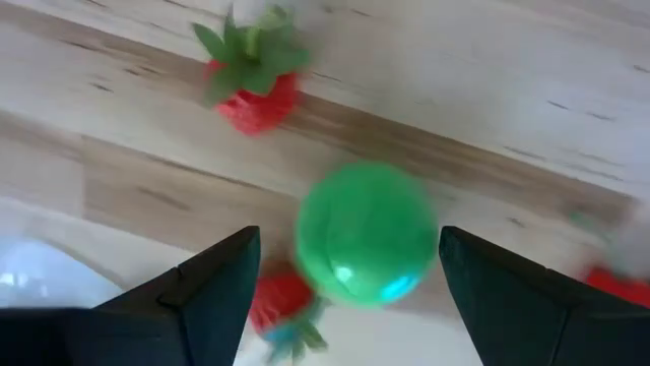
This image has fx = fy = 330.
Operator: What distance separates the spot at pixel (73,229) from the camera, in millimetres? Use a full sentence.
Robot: The spot at pixel (73,229) appears at a camera distance of 159 mm.
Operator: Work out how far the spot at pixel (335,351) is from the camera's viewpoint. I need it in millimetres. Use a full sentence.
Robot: The camera sees the spot at pixel (335,351) at a depth of 175 mm.
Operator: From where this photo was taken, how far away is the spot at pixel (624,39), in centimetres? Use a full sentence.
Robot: The distance between the lens and the spot at pixel (624,39) is 11.3 cm.
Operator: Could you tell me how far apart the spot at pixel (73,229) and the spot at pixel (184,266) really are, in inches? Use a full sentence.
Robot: A string stretched from the spot at pixel (73,229) to the spot at pixel (184,266) would measure 4.9 in.
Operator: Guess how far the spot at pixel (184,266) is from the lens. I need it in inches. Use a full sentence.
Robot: The spot at pixel (184,266) is at a depth of 2.9 in.
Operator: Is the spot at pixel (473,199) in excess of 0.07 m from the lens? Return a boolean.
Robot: true
